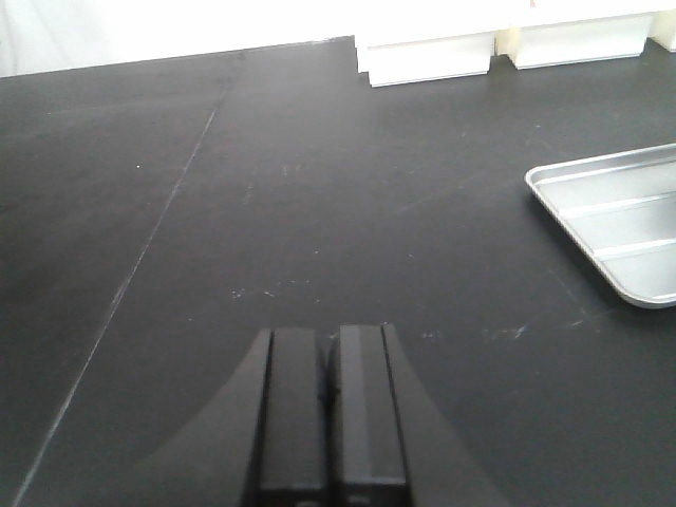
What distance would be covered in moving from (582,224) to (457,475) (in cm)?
31.0

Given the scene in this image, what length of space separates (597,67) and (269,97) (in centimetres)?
35.2

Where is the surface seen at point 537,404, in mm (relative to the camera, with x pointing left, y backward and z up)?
(-97, -244, -80)

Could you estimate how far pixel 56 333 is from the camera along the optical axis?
0.326 meters

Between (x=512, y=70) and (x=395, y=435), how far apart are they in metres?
0.564

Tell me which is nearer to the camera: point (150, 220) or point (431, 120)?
point (150, 220)

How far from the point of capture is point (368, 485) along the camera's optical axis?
70mm

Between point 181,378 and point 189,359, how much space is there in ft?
0.042

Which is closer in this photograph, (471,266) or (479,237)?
(471,266)

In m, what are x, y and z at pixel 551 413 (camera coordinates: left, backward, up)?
(-0.102, -0.239, -0.083)

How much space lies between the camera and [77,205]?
45.6cm

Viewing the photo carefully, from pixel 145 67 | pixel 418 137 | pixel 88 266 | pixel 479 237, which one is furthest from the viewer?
pixel 145 67

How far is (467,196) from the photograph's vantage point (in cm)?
38.6

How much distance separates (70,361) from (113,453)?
0.076 m

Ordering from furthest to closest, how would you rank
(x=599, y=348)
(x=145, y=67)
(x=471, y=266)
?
(x=145, y=67) > (x=471, y=266) > (x=599, y=348)

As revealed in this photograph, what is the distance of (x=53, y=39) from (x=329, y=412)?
2.841 ft

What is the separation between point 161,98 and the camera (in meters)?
0.652

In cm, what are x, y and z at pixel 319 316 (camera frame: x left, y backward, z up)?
(0.5, -30.7, -5.0)

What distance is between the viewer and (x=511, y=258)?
32.6 cm

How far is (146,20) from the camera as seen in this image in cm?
76.0

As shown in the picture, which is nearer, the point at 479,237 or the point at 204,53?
the point at 479,237

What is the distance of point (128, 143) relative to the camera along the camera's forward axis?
21.75 inches

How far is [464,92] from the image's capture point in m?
0.539
